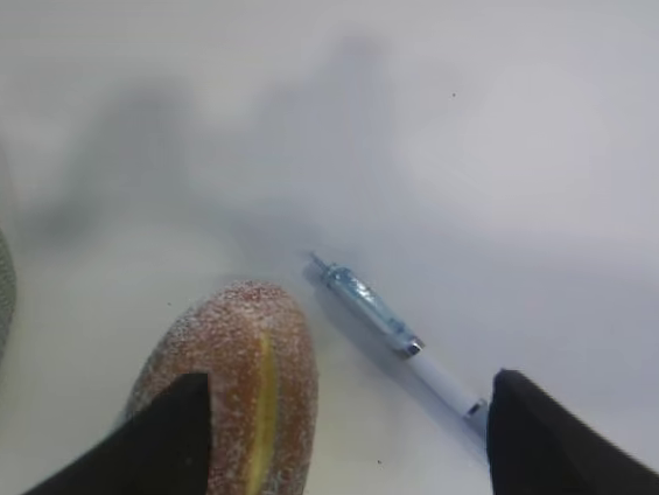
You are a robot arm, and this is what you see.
- Which should a helper touch first if told to work through the objects from right to left in this photo, the pen located at column 387, row 325 or the bread located at column 250, row 374?
- the pen
- Suppose someone rolled the bread located at column 250, row 374 directly at the pen located at column 387, row 325. Would it head toward the right or left of the photo?
- right
